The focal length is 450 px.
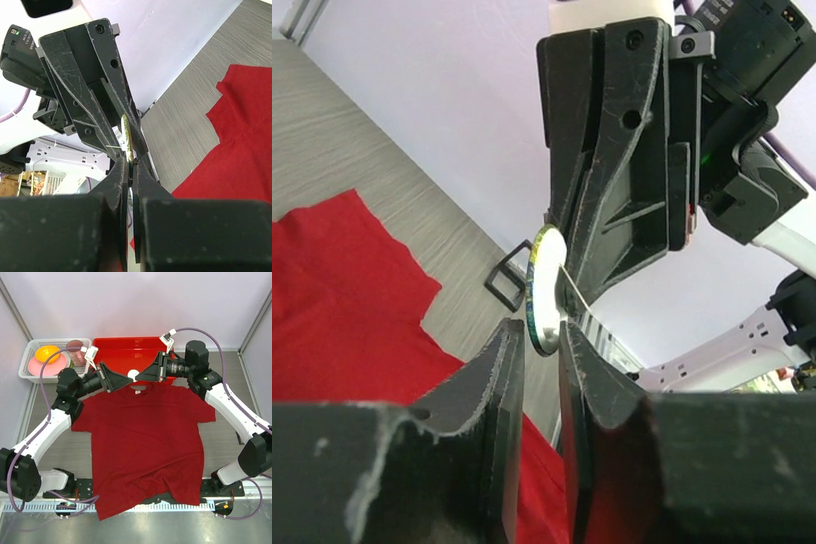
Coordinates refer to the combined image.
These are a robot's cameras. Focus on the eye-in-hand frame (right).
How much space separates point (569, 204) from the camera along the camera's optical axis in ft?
0.573

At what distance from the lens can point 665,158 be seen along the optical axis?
0.650 feet

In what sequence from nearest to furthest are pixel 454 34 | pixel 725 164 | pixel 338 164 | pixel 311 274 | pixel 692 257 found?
pixel 725 164
pixel 311 274
pixel 338 164
pixel 454 34
pixel 692 257

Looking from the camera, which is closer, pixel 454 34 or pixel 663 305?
pixel 454 34

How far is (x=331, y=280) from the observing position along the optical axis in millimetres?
508

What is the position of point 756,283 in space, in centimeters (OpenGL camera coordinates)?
(38.8, -2.2, -80.3)

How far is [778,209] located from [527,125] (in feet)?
1.691

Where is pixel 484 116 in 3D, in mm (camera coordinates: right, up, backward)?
(-101, 266, -760)

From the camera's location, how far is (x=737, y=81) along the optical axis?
0.818 ft

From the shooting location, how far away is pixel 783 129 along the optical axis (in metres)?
0.658

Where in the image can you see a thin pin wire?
(571, 283)

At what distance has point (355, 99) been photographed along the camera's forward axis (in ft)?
2.525

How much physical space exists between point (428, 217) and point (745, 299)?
1.928 feet

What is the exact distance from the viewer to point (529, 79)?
0.716 meters

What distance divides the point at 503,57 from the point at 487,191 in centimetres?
22.8

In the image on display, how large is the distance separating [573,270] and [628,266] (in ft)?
0.142

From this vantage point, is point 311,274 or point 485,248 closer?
point 311,274

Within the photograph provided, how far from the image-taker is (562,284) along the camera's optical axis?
15.4 cm
